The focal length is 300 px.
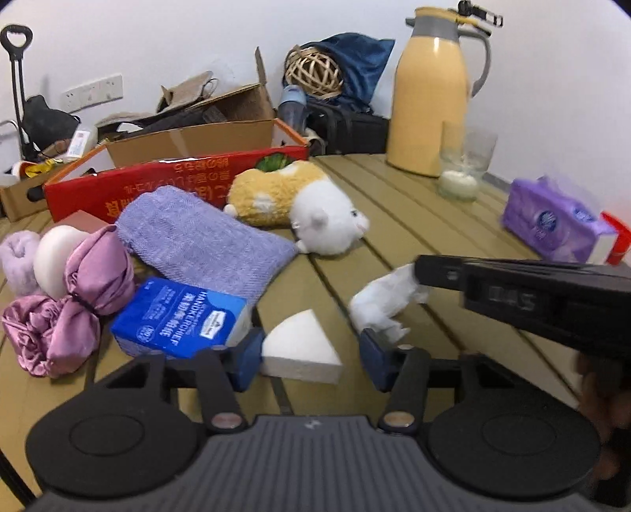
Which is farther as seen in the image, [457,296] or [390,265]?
[390,265]

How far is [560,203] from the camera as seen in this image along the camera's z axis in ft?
0.76

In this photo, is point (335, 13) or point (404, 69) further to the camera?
point (335, 13)

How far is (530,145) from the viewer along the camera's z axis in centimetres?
121.8

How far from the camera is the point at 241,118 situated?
60.1 centimetres

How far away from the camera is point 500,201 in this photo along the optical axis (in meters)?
0.40

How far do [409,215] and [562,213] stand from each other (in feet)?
0.60

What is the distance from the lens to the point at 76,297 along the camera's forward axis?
0.447 feet

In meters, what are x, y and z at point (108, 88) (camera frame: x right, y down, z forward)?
(-0.701, -0.598, 0.686)

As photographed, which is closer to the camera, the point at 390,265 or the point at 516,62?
the point at 390,265

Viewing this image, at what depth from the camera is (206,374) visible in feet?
0.27

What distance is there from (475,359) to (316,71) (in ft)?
3.11

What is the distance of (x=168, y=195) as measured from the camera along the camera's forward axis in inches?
9.00

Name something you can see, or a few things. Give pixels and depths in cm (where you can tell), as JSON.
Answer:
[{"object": "blue tissue pack", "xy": [178, 319], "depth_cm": 15.1}, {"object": "glass", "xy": [465, 166]}, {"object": "slatted table", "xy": [414, 221], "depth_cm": 31.8}, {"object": "crumpled white tissue", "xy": [379, 303]}, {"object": "lilac towel", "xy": [205, 240], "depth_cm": 20.9}, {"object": "purple tissue pack", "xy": [560, 221], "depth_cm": 23.3}]

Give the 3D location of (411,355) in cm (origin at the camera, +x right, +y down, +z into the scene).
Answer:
(3.3, 3.2, 9.5)

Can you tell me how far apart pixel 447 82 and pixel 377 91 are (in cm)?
79.2

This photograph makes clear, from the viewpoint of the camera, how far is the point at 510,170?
1469 mm

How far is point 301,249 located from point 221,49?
3.056 feet
